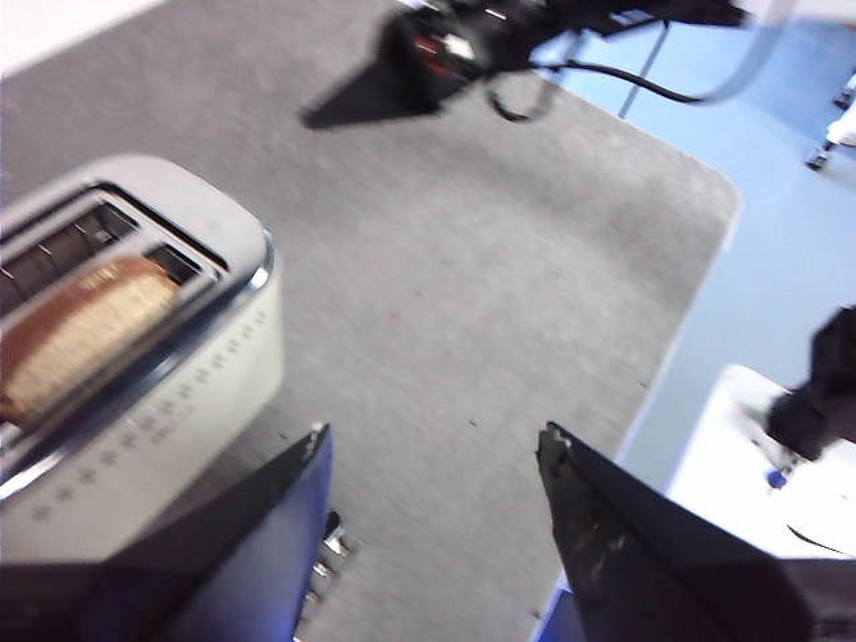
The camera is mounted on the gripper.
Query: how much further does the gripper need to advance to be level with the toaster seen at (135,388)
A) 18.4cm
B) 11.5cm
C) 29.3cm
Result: A) 18.4cm
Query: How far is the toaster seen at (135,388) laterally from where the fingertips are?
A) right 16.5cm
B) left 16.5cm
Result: B) left 16.5cm
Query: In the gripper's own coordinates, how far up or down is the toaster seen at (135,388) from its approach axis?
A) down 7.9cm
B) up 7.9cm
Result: A) down 7.9cm
